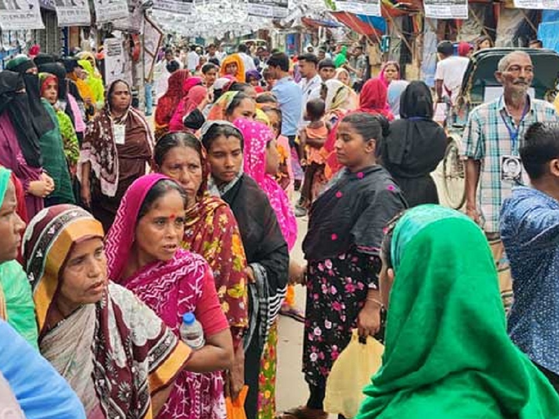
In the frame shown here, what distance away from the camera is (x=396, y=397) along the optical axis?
5.99ft

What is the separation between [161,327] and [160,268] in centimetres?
36

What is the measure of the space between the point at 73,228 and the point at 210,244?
943mm

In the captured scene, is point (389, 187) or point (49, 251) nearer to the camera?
point (49, 251)

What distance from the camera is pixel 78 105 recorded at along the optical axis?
348 inches

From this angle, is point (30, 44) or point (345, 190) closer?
point (345, 190)

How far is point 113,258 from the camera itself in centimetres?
278

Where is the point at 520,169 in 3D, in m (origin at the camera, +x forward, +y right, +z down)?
(5.12, 1.48, -0.25)

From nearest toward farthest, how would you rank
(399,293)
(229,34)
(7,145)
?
(399,293) → (7,145) → (229,34)

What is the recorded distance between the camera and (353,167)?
13.3 feet

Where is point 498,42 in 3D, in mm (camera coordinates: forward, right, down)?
(17269, 4538, -3465)

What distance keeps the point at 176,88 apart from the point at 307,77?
2.58 m

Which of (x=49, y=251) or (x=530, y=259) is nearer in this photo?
(x=49, y=251)

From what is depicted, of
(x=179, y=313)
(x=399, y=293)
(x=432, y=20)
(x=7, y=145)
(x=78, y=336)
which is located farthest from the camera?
(x=432, y=20)

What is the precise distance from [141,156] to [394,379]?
4686 millimetres

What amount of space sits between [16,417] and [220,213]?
206cm

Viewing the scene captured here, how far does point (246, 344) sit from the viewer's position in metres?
3.55

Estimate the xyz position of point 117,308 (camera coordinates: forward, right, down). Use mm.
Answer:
(2330, -453, 276)

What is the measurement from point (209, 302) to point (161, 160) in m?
0.96

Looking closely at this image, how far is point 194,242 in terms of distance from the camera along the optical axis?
3179mm

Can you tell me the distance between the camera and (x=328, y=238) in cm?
393

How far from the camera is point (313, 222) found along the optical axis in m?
4.07

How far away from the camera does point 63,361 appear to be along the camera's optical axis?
220 centimetres
